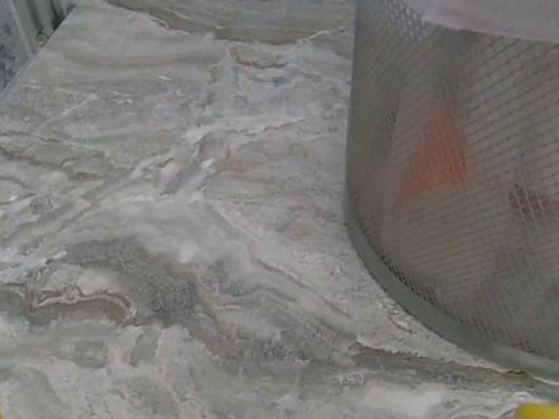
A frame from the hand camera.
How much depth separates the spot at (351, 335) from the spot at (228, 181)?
Roughly 3.0 inches

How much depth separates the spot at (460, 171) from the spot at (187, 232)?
Roughly 4.4 inches

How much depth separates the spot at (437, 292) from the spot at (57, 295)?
Roughly 1.3 inches

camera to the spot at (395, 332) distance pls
Roughly 9.7 inches

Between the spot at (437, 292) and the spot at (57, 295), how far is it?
Roughly 7.5 inches

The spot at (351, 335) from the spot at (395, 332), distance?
Roughly 0.8 inches

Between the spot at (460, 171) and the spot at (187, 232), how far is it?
Roughly 6.4 inches

